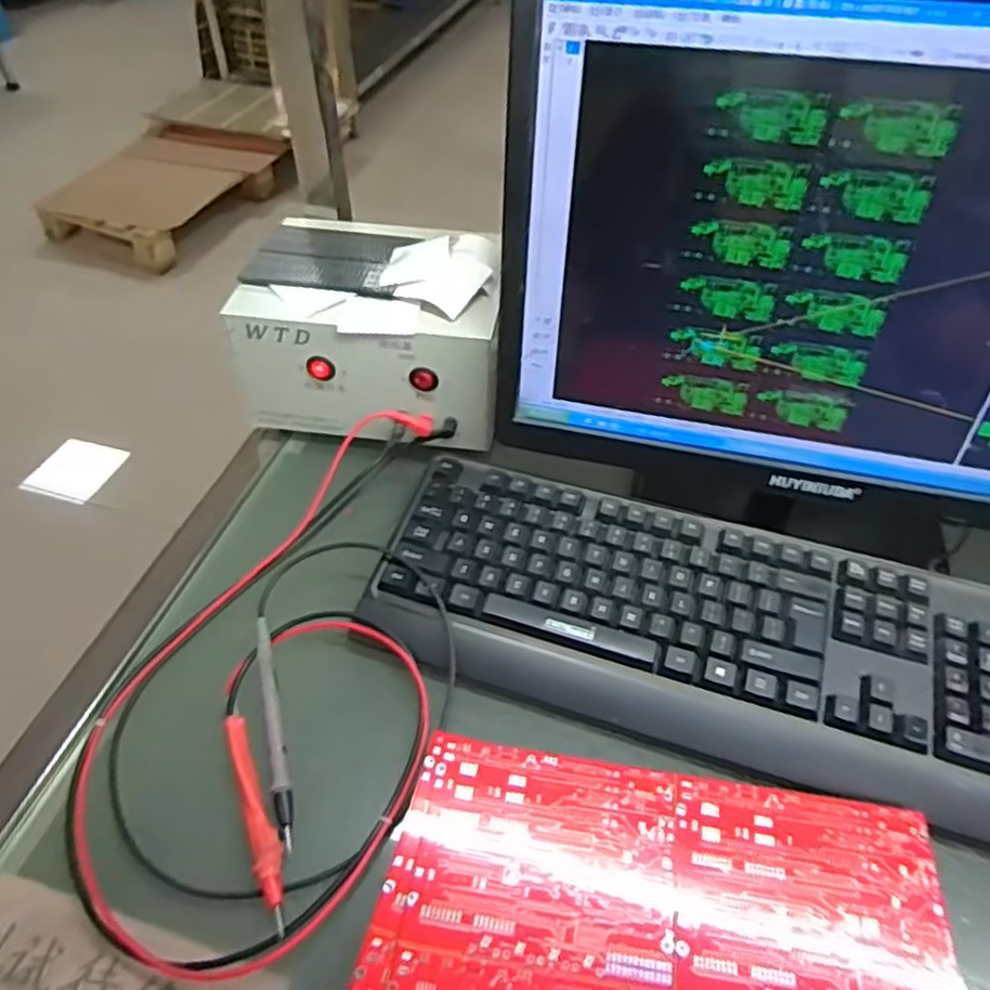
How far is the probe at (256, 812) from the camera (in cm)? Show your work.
Opposite edges: (238, 714), (284, 933)
True size ≈ 12.4 cm
Size in pixels = sqrt((284 - 238)^2 + (933 - 714)^2) = 224 px
Focal length ≈ 740 px
Distance = focal length * true size / size in pixels = 740 * 12.4 / 224 = 41.0 cm
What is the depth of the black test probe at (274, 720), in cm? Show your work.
Opposite edges: (258, 616), (289, 853)
True size ≈ 14.2 cm
Size in pixels = sqrt((289 - 258)^2 + (853 - 616)^2) = 239 px
Distance = focal length * true size / size in pixels = 740 * 14.2 / 239 = 44.0 cm
